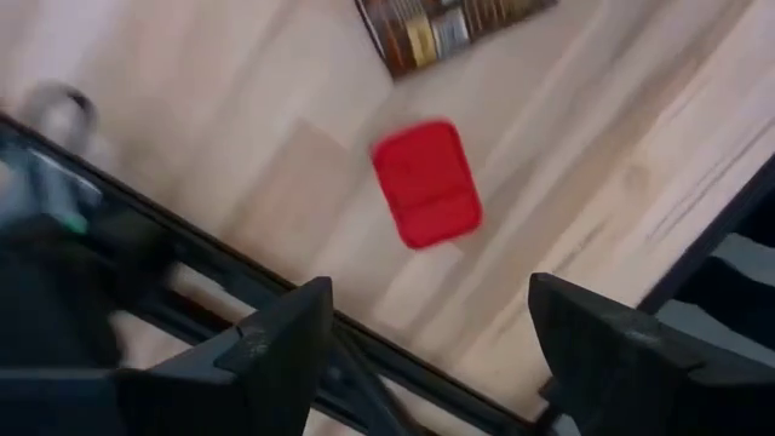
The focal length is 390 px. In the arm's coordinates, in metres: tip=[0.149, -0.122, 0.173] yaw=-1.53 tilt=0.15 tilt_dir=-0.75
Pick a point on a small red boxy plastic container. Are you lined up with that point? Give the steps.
Small red boxy plastic container: pixel (425, 182)
Going straight down, the gripper lands at: (388, 209)
Offset right in the picture ≈ 0.020 m
Offset up in the picture ≈ 0.015 m
Picture right, in the arm's axes = (cos(yaw), sin(yaw)) = (cos(-1.53), sin(-1.53)) = (0.041, -0.999)
Picture up, in the arm's axes = (-sin(yaw), cos(yaw)) = (0.999, 0.041)
Move = offset right × picture right + offset up × picture up = 0.020 × (0.041, -0.999) + 0.015 × (0.999, 0.041) = (0.016, -0.019) m
Goal = tip + move = (0.149, -0.122) + (0.016, -0.019) = (0.165, -0.141) m
Distance to move = √(0.016² + (-0.019)²) = 0.025 m
Lined up (within 0.02 m)? 0.025 ≥ 0.02, so no
